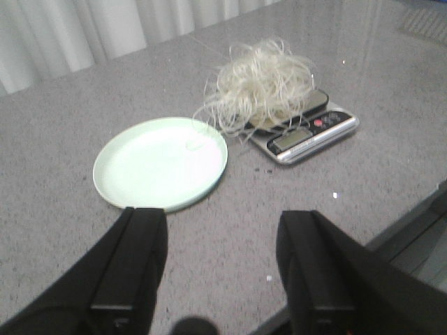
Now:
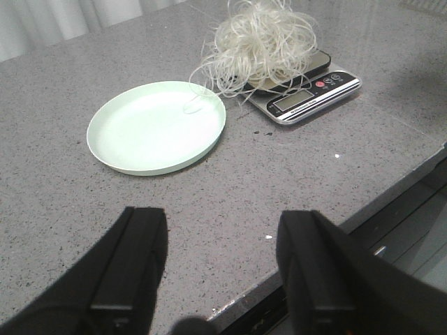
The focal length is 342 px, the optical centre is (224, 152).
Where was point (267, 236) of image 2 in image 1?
[267, 277]
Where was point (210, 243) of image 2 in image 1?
[212, 284]
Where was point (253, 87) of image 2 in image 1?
[253, 126]
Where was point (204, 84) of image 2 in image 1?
[206, 121]
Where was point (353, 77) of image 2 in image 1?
[350, 116]
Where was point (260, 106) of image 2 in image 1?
[261, 144]
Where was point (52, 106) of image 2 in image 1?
[59, 140]
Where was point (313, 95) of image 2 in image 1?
[312, 134]
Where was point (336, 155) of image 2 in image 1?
[335, 195]
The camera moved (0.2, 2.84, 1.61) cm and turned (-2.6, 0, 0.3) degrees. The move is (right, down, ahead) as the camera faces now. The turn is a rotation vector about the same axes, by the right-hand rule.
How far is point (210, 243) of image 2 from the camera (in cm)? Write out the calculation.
In image 1: (212, 284)
Lens distortion: small
Corrected for the turn = (212, 284) rotated by (2.6, 0, -0.3) degrees = (213, 267)
Disparity in y = 267 - 243 = 24 px
Pixels from centre = 267 - 152 = 115 px
Depth = (focal length · move down - pixels from centre · move ahead) / disparity = (342 · 2.84 - 115 · 1.61) / 24 = (971.28 - 185.15) / 24 = 786.13 / 24 = 32.8 cm
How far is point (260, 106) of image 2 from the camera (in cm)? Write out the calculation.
In image 1: (261, 144)
Lens distortion: small
Corrected for the turn = (261, 144) rotated by (2.6, 0, -0.3) degrees = (261, 128)
Disparity in y = 128 - 106 = 22 px
Pixels from centre = 128 - 152 = -24 px
Depth = (focal length · move down - pixels from centre · move ahead) / disparity = (342 · 2.84 - (-24) · 1.61) / 22 = (971.28 - (-38.64)) / 22 = 1009.92 / 22 = 45.9 cm
